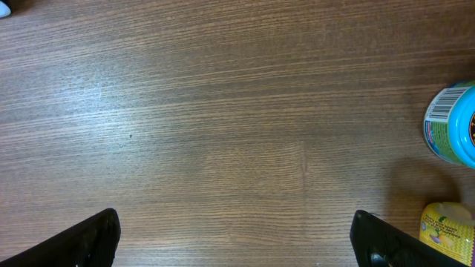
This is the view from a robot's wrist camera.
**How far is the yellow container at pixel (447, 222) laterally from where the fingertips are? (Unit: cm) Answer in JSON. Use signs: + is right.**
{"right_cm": 15.9}

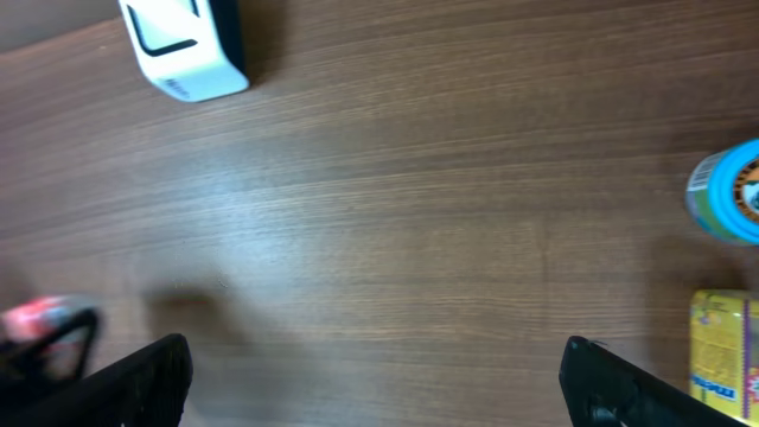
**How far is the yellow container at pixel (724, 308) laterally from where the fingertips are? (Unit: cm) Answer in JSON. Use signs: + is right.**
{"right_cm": 22.2}

